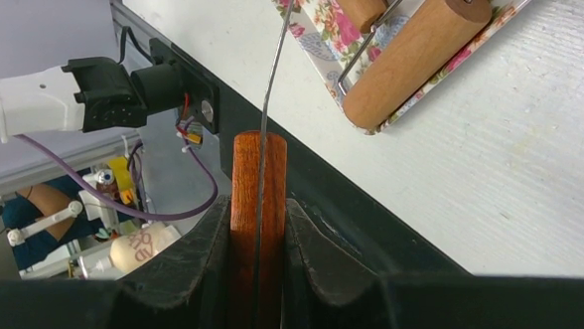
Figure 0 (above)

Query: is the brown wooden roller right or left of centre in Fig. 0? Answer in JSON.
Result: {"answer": "right"}
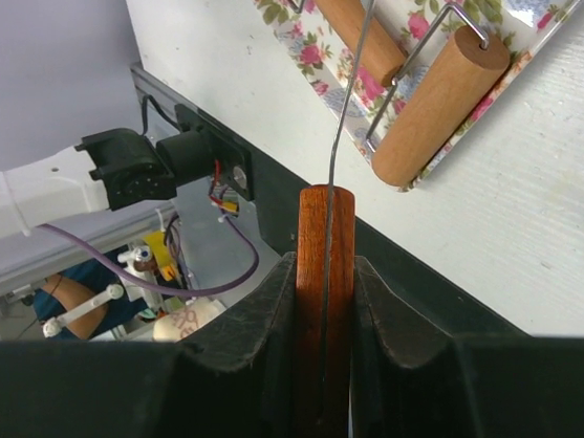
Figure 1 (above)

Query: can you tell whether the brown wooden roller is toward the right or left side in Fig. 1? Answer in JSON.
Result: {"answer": "right"}
